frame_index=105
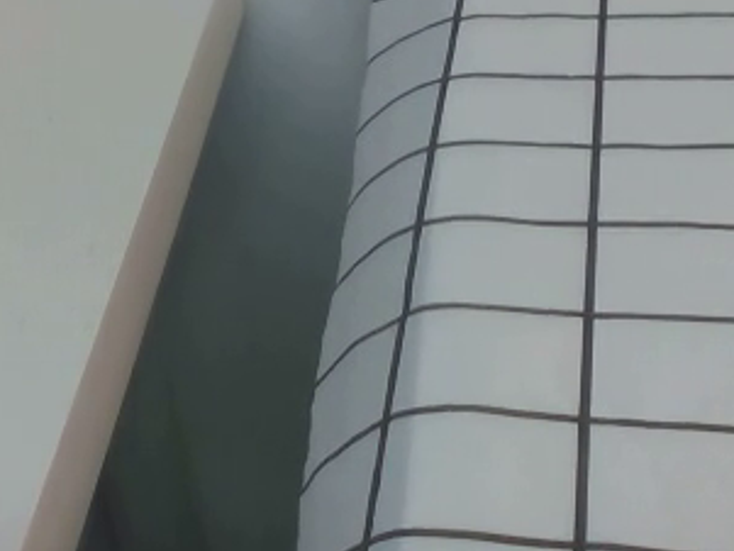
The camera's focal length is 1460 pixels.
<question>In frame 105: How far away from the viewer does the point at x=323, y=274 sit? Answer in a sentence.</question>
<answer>The camera is 759 mm from the point at x=323, y=274.</answer>
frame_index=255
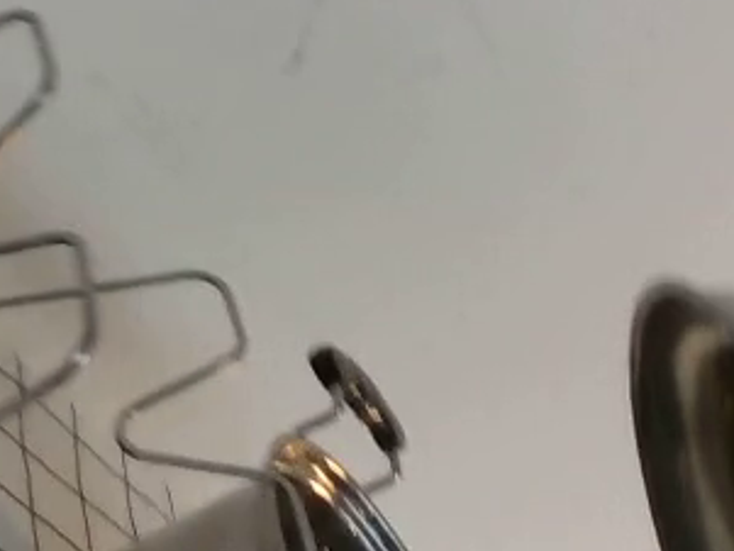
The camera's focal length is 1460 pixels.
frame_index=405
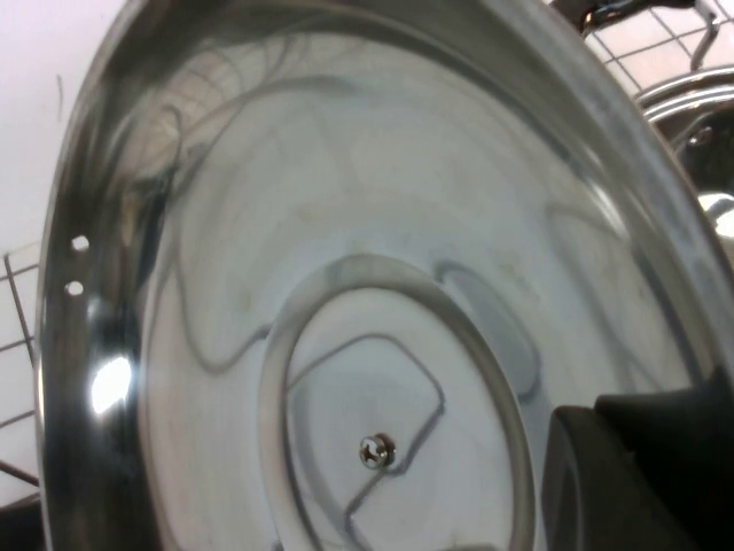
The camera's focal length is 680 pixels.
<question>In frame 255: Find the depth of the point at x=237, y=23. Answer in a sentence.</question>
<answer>It's roughly 646 mm from the lens.</answer>
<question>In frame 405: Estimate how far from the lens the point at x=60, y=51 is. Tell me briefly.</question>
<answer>Somewhere near 339 mm.</answer>
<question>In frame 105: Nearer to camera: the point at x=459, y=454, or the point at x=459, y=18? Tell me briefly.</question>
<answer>The point at x=459, y=454.</answer>
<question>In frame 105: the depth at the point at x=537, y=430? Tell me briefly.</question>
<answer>About 396 mm from the camera.</answer>
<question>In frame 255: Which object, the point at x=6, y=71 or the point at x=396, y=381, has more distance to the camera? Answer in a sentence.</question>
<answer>The point at x=396, y=381 is the farther one.</answer>
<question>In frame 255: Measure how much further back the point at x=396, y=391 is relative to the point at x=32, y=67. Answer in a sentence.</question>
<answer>Depth difference is 205 mm.</answer>
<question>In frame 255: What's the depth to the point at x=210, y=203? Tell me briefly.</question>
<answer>Maybe 714 mm.</answer>
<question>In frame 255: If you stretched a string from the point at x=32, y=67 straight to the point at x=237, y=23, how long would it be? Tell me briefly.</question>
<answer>Looks like 92 mm.</answer>
